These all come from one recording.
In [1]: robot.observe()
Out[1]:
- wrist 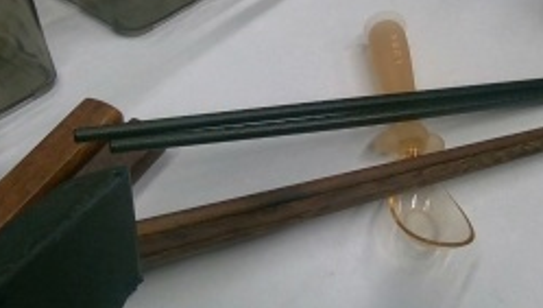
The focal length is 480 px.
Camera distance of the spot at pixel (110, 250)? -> 8.0 centimetres
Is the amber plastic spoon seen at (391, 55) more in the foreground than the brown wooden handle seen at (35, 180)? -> No
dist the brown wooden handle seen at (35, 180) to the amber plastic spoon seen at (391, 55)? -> 14.8 centimetres
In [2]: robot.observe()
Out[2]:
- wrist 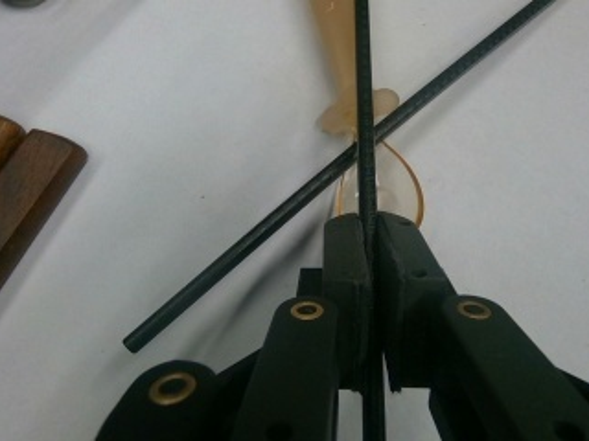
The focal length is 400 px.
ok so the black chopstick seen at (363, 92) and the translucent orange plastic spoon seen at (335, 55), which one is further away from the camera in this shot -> The translucent orange plastic spoon
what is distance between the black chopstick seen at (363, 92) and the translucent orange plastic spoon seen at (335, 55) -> 3.6 centimetres
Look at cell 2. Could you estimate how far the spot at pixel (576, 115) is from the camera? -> 14.8 centimetres
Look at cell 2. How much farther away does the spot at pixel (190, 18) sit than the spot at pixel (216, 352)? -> 4.5 centimetres
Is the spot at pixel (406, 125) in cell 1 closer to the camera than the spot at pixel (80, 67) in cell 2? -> No
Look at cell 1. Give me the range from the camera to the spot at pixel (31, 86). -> 19.1 centimetres
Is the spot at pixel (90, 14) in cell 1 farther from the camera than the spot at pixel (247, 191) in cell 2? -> Yes
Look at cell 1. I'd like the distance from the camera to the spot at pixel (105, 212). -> 8.0 centimetres
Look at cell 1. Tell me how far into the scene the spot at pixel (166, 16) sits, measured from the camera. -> 23.5 centimetres
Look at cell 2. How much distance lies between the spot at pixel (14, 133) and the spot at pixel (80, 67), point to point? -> 3.8 centimetres
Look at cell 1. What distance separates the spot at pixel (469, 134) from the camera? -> 20.2 centimetres
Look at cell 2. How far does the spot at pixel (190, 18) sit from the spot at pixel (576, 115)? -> 15.8 centimetres
